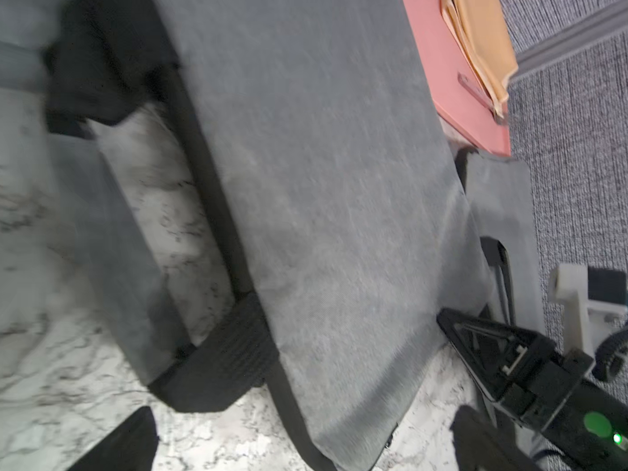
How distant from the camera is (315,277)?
17.5 cm

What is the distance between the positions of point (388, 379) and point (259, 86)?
8.09 inches

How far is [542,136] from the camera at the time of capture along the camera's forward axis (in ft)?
2.252

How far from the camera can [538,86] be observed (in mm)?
703

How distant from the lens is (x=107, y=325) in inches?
5.50

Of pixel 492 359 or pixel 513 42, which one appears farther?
pixel 513 42

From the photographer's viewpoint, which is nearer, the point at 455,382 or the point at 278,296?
the point at 278,296

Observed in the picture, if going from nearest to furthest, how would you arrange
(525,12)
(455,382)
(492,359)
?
(492,359)
(455,382)
(525,12)

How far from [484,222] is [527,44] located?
0.511 m

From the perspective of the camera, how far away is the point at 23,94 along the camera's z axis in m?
0.124

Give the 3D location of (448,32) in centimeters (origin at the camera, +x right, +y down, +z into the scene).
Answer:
(19.3, -27.6, 46.4)

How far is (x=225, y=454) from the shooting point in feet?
0.566

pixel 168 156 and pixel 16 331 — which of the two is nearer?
pixel 16 331

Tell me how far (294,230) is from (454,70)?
43.2 centimetres

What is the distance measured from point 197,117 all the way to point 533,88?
0.823 m

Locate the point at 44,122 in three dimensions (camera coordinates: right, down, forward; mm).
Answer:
(-124, -49, 132)

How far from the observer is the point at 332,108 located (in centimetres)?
19.9

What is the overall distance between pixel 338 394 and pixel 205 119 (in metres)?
0.167

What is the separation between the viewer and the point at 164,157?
0.166m

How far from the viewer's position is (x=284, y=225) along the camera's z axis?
6.44 inches

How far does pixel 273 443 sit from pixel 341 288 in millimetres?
110

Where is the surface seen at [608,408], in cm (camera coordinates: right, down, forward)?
(20.9, 11.6, 22.1)

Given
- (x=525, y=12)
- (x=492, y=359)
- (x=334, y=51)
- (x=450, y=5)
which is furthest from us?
(x=525, y=12)
